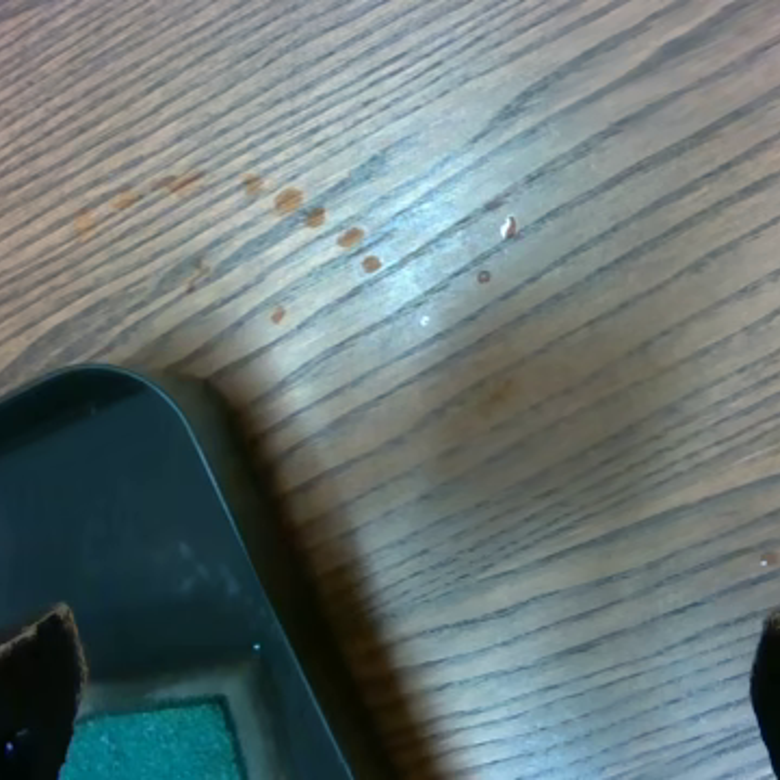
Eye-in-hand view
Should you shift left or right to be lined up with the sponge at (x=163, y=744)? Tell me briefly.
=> The side of the gripper that the sponge at (x=163, y=744) is on is the left.
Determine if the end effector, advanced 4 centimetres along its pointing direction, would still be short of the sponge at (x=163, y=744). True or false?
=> true
